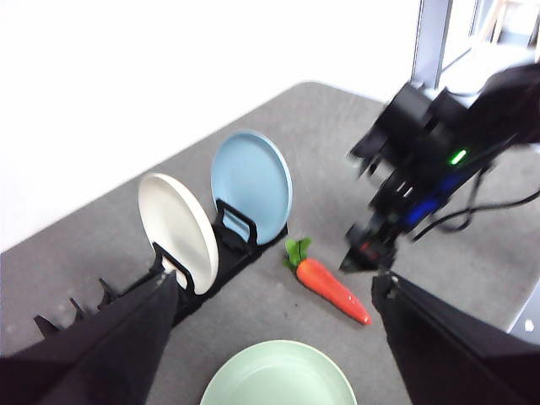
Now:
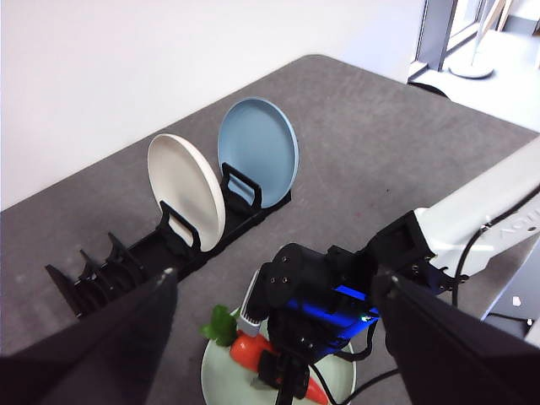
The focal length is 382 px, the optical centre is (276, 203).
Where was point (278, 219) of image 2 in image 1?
[275, 255]
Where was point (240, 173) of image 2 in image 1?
[233, 208]
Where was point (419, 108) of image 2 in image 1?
hidden
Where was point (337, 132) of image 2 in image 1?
[333, 159]
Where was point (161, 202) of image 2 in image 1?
[154, 243]
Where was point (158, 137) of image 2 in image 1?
[146, 178]
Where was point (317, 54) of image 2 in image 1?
[310, 81]
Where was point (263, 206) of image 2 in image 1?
[259, 242]
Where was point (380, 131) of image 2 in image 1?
hidden
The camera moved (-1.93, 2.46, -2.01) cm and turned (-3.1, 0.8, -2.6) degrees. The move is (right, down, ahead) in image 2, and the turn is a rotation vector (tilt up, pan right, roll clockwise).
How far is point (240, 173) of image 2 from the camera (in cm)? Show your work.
Same point in image 1: (233, 208)
Lens distortion: small
With the camera's turn undone = (233, 208) rotated by (3.1, -0.8, 2.6) degrees = (228, 185)
Disparity in x = 228 - 240 = -12 px
Pixels from centre = 228 - 276 = -48 px
Depth = (focal length × move right - pixels from centre × move ahead) / disparity = (382 × (-1.93) - (-48) × (-2.01)) / (-12) = (-737.26 - 96.48) / (-12) = -833.74 / (-12) = 69.5 cm
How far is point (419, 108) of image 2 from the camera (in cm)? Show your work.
Same point in image 1: hidden, so can't triangulate
Depth by eye ≈ 96.3 cm
